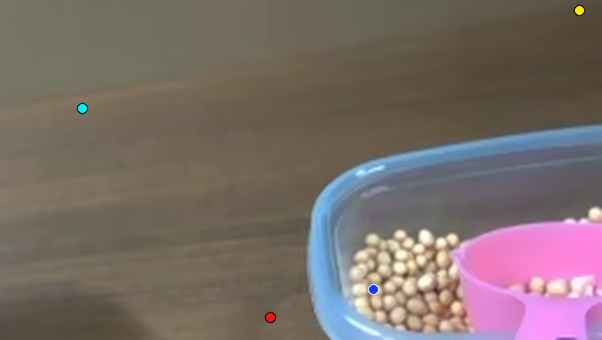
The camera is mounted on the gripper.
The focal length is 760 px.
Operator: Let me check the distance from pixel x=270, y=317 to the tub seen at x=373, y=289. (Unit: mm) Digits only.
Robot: 69
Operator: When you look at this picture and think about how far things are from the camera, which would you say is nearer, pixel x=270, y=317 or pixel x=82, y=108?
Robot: pixel x=270, y=317
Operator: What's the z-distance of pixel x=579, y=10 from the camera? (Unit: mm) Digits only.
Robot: 614
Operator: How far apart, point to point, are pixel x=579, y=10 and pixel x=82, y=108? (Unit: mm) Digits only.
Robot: 402
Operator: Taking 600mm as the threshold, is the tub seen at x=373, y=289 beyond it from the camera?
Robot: Nope
